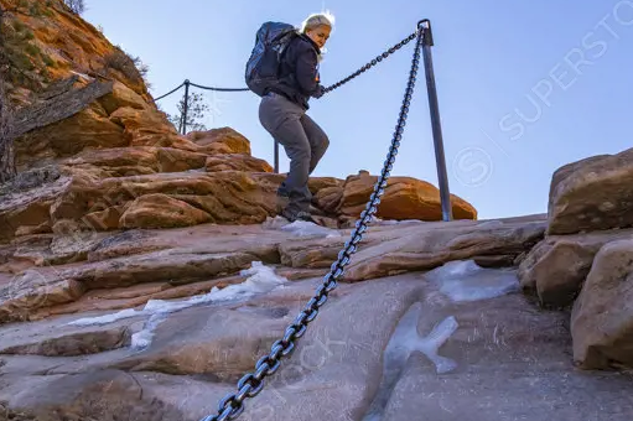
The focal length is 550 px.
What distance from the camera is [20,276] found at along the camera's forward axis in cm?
680

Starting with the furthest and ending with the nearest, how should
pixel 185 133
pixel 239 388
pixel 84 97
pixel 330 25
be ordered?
pixel 185 133, pixel 84 97, pixel 330 25, pixel 239 388

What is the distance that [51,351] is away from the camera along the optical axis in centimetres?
458

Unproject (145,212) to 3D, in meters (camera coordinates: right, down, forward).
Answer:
(-2.51, 0.03, 7.72)

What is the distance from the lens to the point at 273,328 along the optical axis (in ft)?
13.7

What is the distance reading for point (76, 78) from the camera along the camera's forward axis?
12749 mm

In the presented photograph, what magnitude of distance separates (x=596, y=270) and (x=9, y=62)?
13.0m

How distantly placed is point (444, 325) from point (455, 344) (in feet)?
0.92

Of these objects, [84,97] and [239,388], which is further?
[84,97]

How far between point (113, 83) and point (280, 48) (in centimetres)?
577

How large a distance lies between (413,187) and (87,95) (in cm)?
727

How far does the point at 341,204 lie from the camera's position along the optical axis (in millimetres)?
9321

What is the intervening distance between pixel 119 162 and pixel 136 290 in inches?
191

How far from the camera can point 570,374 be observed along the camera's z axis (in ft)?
10.2

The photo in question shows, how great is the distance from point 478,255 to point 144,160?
281 inches

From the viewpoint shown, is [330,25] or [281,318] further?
[330,25]

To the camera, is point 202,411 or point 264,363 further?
point 202,411

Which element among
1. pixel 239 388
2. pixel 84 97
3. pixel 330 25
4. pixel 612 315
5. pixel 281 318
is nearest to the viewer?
pixel 239 388

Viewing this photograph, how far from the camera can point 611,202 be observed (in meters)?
3.80

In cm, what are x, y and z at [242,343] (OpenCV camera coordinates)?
(-57, 100, 404)

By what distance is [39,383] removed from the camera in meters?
3.78

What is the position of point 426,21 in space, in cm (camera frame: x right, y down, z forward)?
(143, -255, 788)

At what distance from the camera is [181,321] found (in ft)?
15.2
